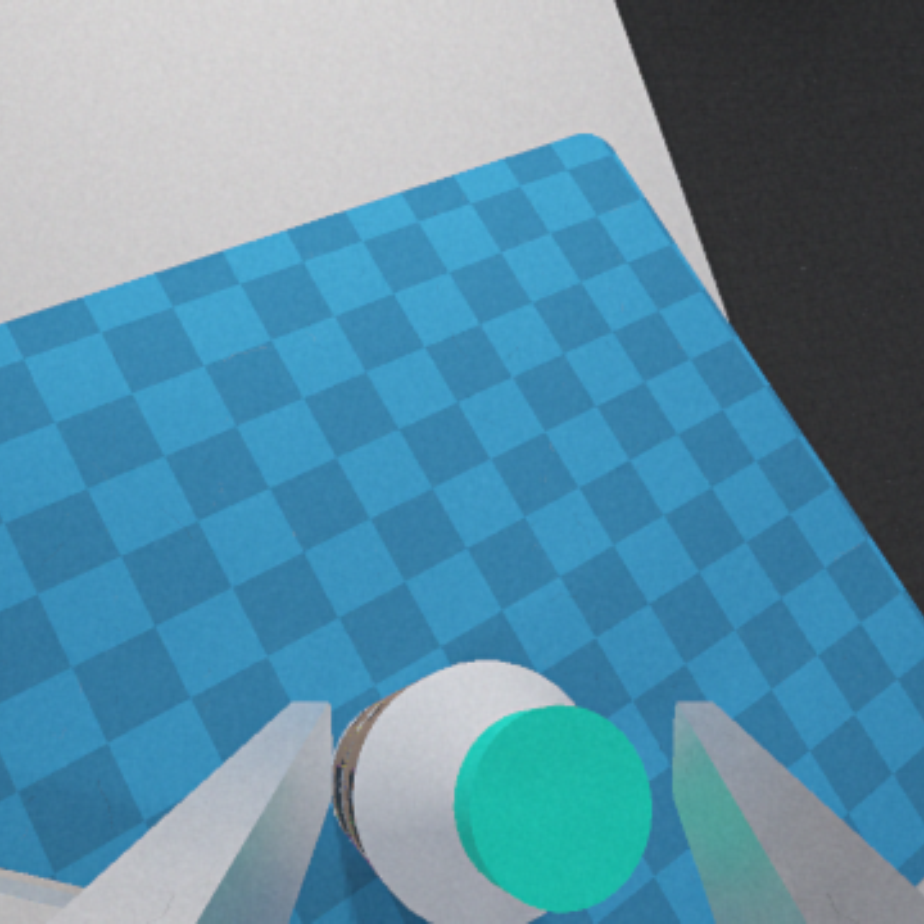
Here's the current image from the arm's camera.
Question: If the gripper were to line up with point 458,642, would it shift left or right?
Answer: left

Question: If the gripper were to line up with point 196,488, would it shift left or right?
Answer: left

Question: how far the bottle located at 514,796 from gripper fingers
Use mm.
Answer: 12

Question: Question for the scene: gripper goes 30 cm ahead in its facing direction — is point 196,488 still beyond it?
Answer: No.

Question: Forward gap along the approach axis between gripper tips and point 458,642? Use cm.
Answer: 17.6

